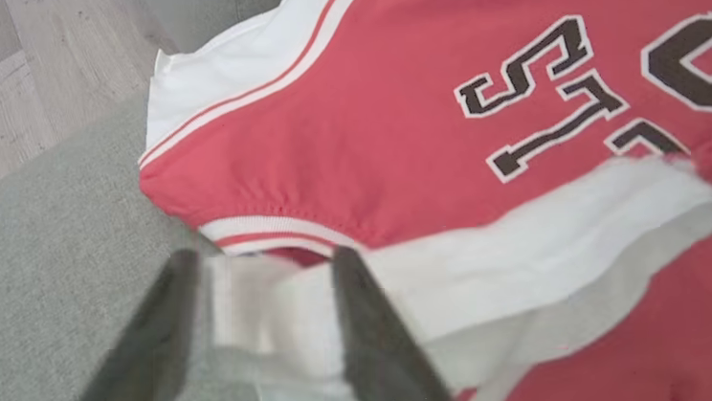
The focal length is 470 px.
Distance of the surface at (x=329, y=118) from the lens? -> 223 millimeters
Distance of the surface at (x=99, y=2) from the lens? -> 919 millimeters
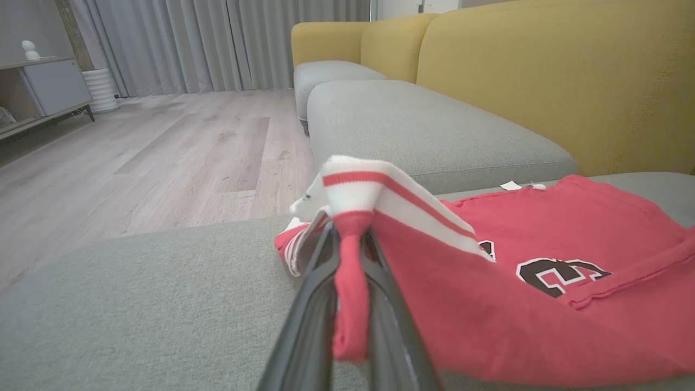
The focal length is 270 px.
Distance of the surface at (x=369, y=277) from the lens? -> 76 millimeters
Distance of the surface at (x=438, y=46) from the lens? -> 1216 millimeters
